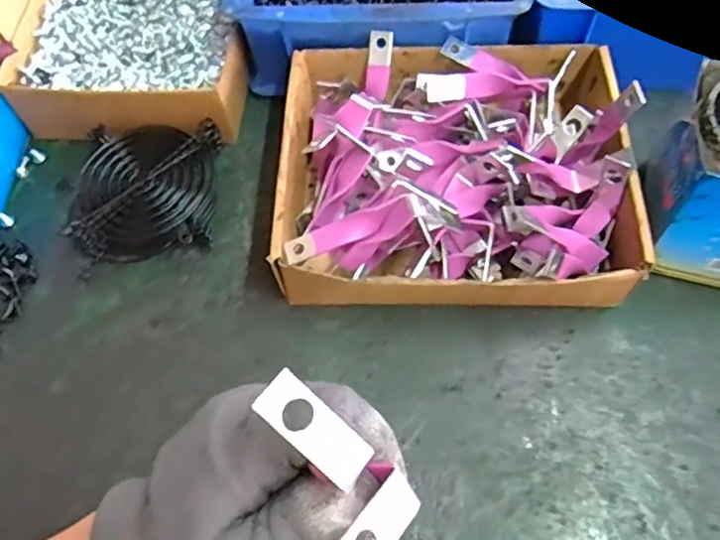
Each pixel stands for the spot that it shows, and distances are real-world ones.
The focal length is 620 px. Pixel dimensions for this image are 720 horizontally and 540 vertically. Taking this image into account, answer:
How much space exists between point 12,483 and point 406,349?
0.793 feet

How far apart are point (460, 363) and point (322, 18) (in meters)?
0.24

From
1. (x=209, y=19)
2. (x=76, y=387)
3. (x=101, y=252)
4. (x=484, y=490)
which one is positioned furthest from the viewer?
(x=209, y=19)

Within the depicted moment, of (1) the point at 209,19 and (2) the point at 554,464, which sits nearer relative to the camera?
(2) the point at 554,464

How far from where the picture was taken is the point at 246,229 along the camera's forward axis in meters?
0.43

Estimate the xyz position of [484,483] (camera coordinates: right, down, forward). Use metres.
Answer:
(0.070, 0.119, 0.347)

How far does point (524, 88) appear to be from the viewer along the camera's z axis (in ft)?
1.33

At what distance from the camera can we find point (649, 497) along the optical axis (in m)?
0.34

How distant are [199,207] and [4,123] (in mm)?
154

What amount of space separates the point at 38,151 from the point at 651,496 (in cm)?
46.9

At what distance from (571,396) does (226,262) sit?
0.768 feet

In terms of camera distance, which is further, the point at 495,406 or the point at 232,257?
the point at 232,257

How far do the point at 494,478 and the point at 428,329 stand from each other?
3.74 inches

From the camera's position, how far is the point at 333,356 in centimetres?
38.9

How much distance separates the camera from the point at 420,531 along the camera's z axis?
1.095ft

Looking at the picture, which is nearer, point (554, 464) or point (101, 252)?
point (554, 464)

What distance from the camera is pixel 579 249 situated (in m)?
0.36

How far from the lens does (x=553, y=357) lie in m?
0.38

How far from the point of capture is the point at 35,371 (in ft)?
1.28

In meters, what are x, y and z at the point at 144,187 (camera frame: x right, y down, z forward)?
(-0.145, -0.056, 0.418)

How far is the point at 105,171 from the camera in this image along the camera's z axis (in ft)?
1.37

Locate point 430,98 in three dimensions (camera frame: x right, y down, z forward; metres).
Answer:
(0.046, -0.111, 0.403)

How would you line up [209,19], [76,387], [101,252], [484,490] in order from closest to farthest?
[484,490] < [76,387] < [101,252] < [209,19]
